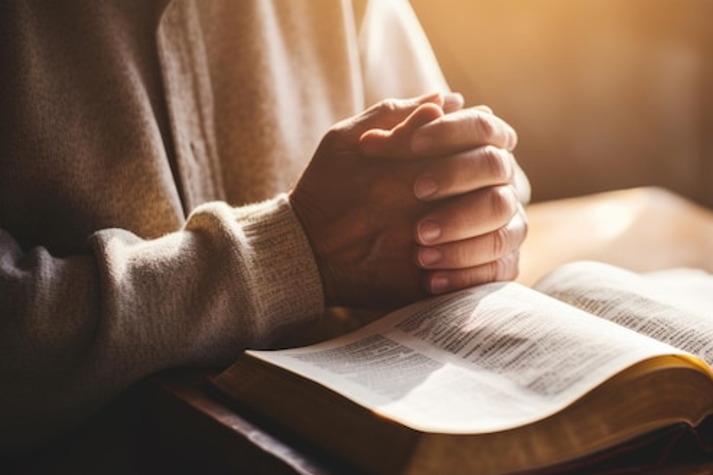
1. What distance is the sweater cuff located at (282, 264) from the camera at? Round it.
The camera sees the sweater cuff located at (282, 264) at a depth of 81 centimeters.
